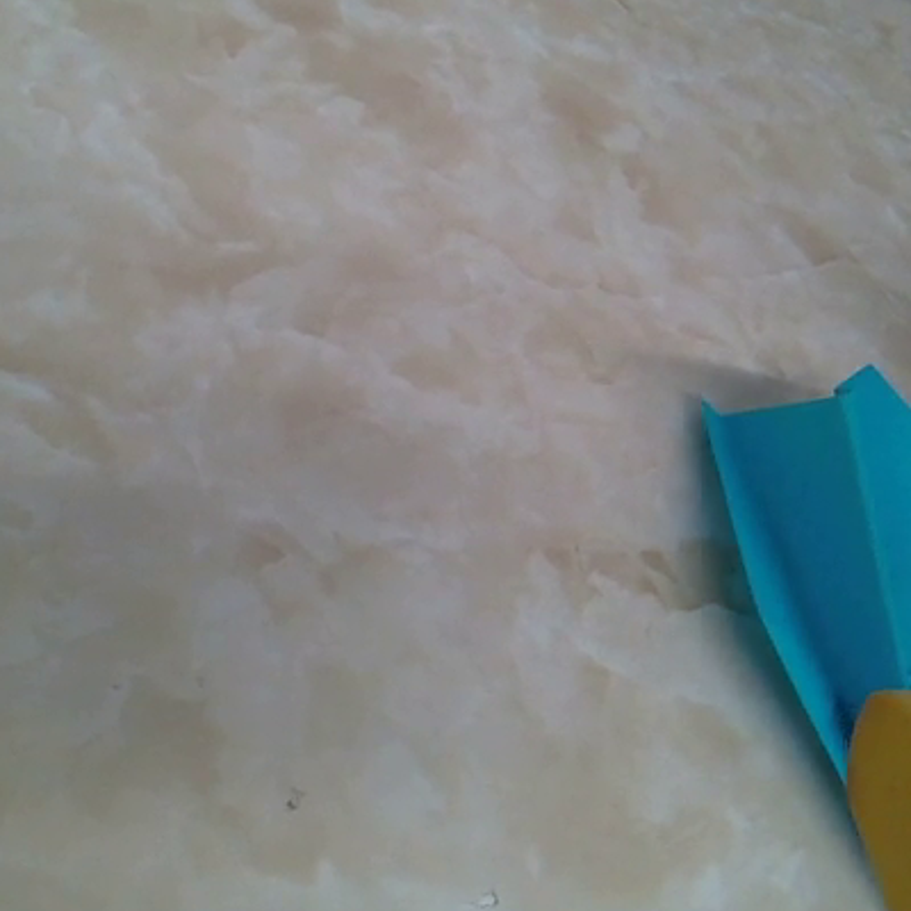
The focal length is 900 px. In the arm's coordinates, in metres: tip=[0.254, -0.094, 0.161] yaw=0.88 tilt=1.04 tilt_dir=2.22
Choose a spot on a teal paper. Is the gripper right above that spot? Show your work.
Teal paper: at (848, 499)
Spot straight below the gripper: (174, 850)
Error right in the image ≈ 0.182 m
Error up in the image ≈ 0.099 m
Image right, in the arm's axes = (cos(yaw), sin(yaw)) = (cos(0.88), sin(0.88)) = (0.637, 0.771)
Image up, in the arm's axes = (-sin(yaw), cos(yaw)) = (-0.771, 0.637)
Move = error right × image right + error up × image up = 0.182 × (0.637, 0.771) + 0.099 × (-0.771, 0.637) = (0.040, 0.203) m
Target = tip + move = (0.254, -0.094) + (0.040, 0.203) = (0.294, 0.109) m
Distance to move = √(0.040² + 0.203²) = 0.207 m
Lined up (within 0.02 m)? 0.207 ≥ 0.02, so no
